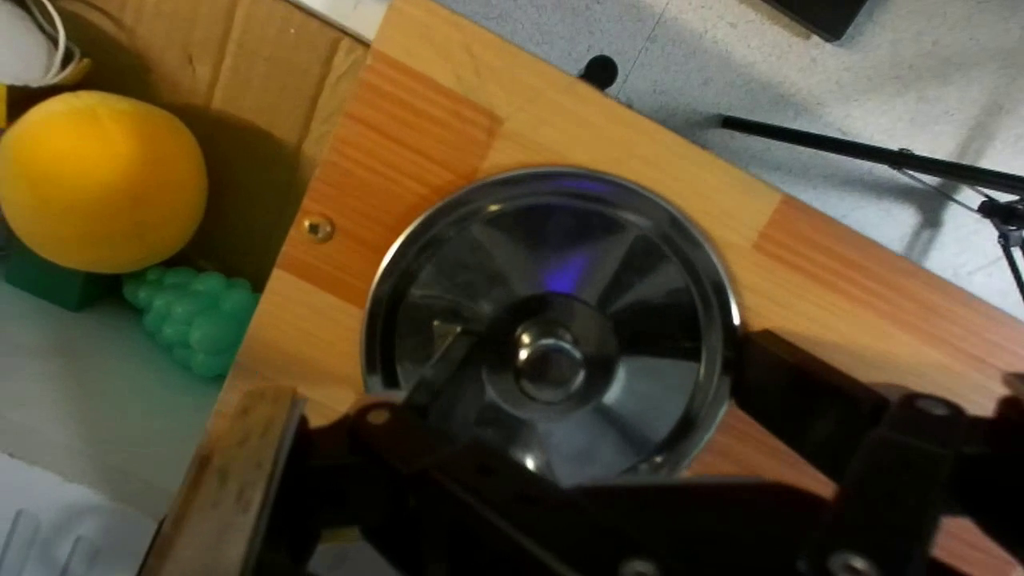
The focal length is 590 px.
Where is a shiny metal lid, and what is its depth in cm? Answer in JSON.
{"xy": [552, 328], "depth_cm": 15.0}
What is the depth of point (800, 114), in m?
0.729
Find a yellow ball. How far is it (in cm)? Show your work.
Location: (105, 180)
Opposite edges: (104, 92), (104, 274)
Span in pixels = 274 - 92 = 182 px
True span ≈ 6.6 cm
Distance = focal length · true span / span in pixels = 590 · 6.6 / 182 = 21.4 cm
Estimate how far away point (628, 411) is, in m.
0.159
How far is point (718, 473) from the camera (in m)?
0.173
